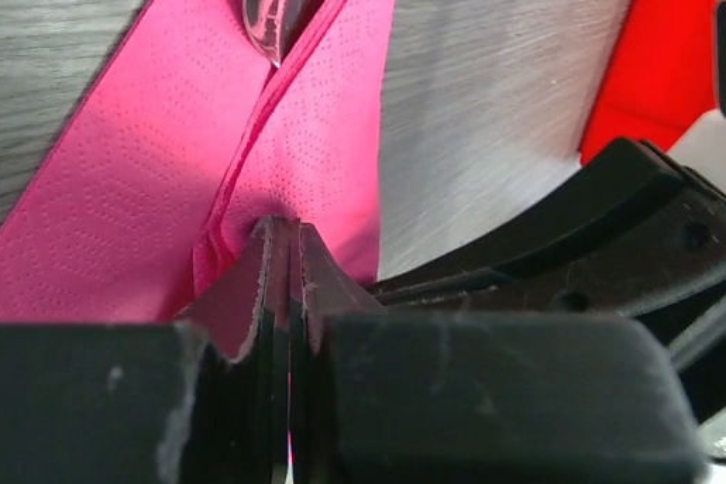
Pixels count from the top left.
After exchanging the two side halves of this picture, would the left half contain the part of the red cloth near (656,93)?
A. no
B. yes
B.

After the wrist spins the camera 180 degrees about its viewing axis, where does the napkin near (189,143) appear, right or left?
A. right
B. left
A.

